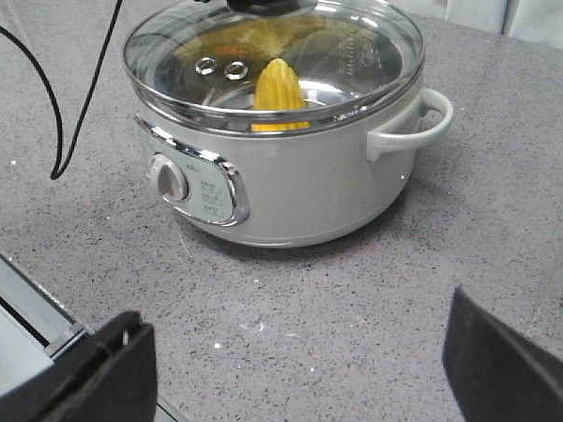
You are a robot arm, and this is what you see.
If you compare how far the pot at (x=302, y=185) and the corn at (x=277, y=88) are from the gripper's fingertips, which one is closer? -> The pot
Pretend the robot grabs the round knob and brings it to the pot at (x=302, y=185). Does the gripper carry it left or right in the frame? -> Right
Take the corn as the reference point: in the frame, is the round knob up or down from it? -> Down
